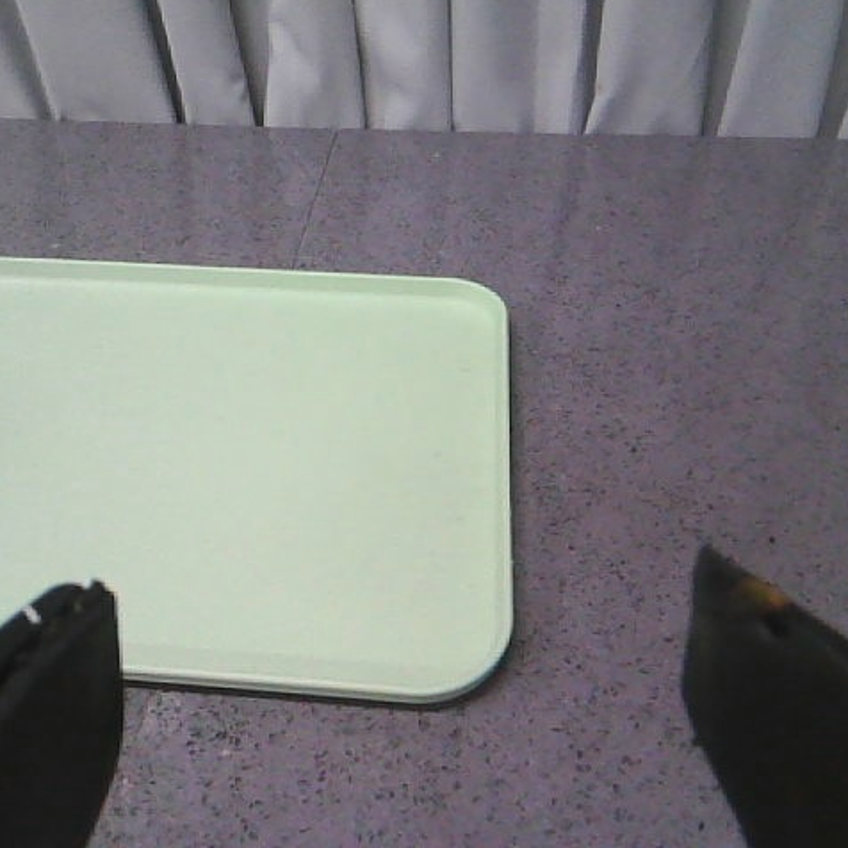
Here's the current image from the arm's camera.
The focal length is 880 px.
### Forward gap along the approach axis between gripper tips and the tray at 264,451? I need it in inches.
10.5 in

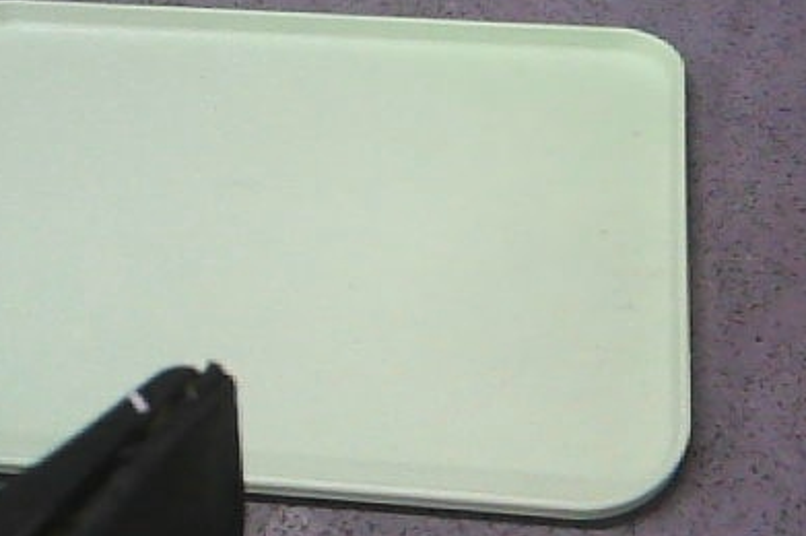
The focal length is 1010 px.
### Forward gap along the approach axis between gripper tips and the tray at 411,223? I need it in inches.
10.6 in

